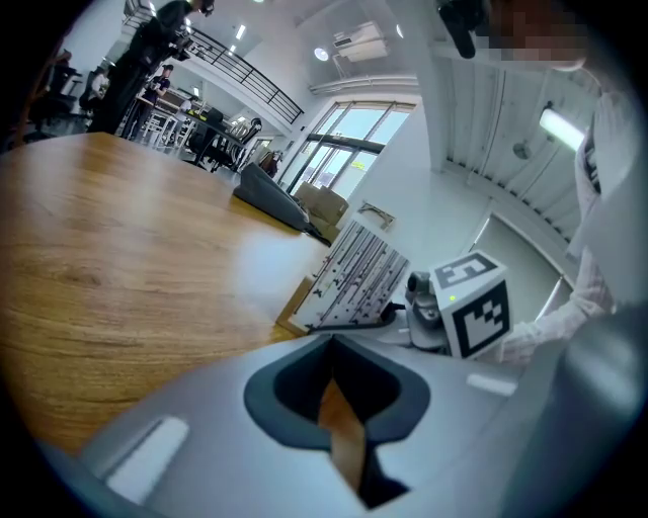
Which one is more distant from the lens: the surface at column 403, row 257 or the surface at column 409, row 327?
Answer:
the surface at column 403, row 257
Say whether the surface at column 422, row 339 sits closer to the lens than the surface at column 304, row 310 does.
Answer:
yes
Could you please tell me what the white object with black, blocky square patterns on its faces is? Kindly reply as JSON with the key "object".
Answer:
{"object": "cube with fiducial markers"}
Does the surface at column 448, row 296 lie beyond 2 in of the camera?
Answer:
yes
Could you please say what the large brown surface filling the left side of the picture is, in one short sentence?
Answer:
It is a wooden tabletop.
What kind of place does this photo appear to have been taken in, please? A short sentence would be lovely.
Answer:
It appears to be a bright indoor workspace with a high ceiling and large windows.
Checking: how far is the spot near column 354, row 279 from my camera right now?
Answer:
roughly 6.5 in
